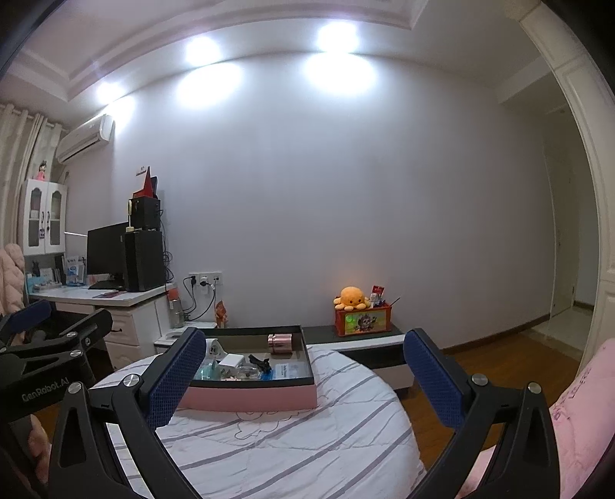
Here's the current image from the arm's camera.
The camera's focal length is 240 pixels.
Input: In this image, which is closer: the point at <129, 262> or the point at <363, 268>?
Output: point at <129, 262>
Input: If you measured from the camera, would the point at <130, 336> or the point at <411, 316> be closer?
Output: point at <130, 336>
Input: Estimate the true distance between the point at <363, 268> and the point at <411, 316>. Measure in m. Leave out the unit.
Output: 0.5
